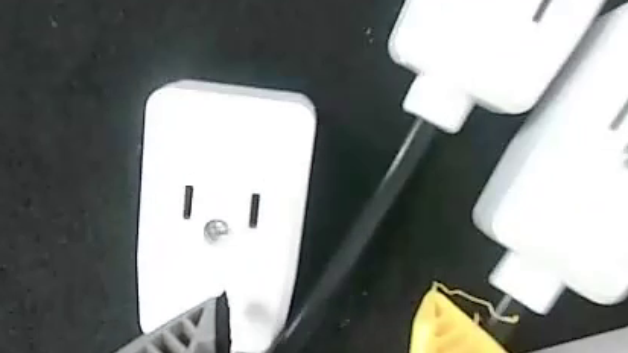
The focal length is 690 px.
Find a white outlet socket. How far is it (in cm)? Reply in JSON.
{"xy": [227, 149], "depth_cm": 13.9}
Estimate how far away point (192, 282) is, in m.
0.145
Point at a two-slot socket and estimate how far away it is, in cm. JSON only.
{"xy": [536, 17], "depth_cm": 12.9}
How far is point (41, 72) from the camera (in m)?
0.163
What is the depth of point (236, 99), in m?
0.137
